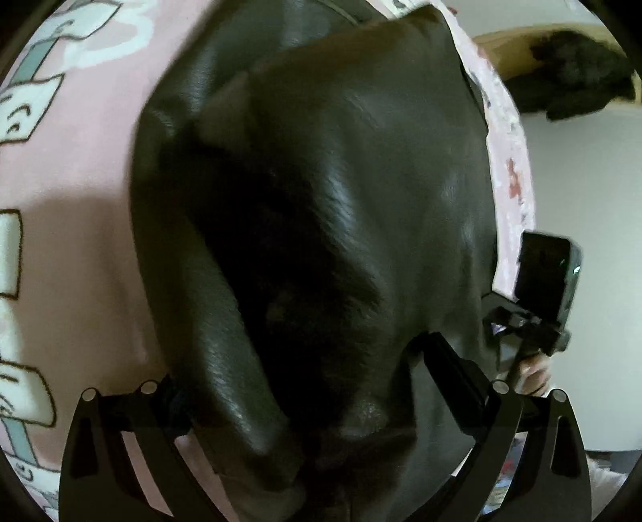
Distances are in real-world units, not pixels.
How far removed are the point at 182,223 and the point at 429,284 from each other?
0.113 m

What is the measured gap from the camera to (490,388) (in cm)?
6.5

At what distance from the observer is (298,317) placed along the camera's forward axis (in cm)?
7.9

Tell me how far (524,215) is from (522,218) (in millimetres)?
59

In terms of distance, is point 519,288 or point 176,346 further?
point 519,288

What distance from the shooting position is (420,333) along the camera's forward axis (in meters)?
0.111

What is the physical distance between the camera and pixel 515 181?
48.4cm

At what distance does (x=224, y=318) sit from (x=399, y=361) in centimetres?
7.2

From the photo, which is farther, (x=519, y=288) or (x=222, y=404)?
(x=519, y=288)

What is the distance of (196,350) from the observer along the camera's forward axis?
66mm

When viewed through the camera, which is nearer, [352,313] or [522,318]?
[352,313]

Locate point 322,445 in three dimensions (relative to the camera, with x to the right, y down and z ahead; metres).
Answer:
(0.000, 0.070, 0.079)

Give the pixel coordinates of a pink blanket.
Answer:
(80, 193)

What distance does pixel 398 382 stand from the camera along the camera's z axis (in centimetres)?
9.7

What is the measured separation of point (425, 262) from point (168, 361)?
117 mm

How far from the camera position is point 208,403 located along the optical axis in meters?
0.066

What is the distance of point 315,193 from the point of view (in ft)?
0.225

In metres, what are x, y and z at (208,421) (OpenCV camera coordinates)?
(-0.039, 0.053, 0.066)
